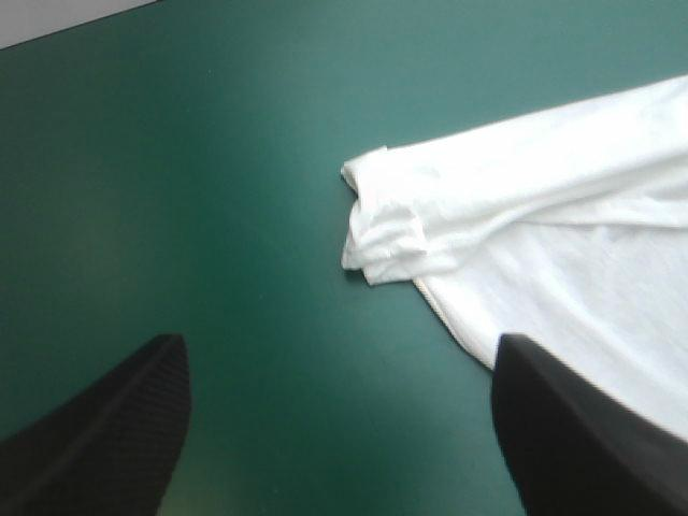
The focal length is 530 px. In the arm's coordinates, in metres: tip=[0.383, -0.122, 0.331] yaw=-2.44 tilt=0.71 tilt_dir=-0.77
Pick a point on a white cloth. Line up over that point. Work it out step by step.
White cloth: at (539, 225)
Spot straight below the gripper: (377, 404)
Gap right in the picture ~ 0.120 m
Gap up in the picture ~ 0.117 m
Picture right, in the arm's axes = (cos(yaw), sin(yaw)) = (cos(-2.44), sin(-2.44)) = (-0.764, -0.645)
Picture up, in the arm's axes = (-sin(yaw), cos(yaw)) = (0.645, -0.764)
Move = gap right * picture right + gap up * picture up = 0.120 * (-0.764, -0.645) + 0.117 * (0.645, -0.764) = (-0.016, -0.167) m
Target = tip + move = (0.383, -0.122) + (-0.016, -0.167) = (0.367, -0.289) m
Length of the move = sqrt((-0.016)**2 + (-0.167)**2) = 0.168 m
Lined up already (within 0.02 m)? 0.168 >= 0.02, so no
